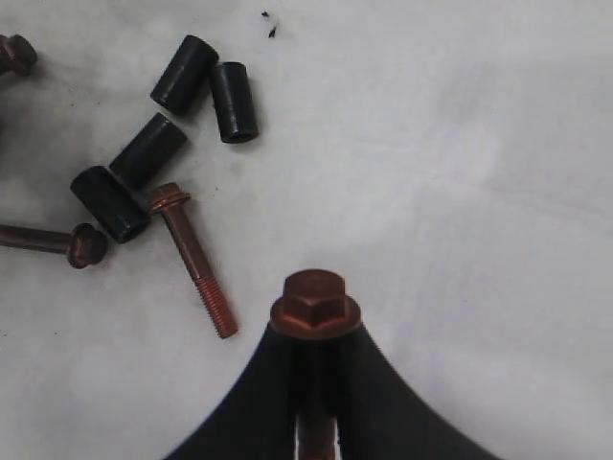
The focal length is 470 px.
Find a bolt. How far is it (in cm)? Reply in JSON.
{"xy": [169, 198], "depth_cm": 21.0}
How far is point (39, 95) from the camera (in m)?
0.223
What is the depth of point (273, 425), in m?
0.074
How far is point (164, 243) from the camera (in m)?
0.220
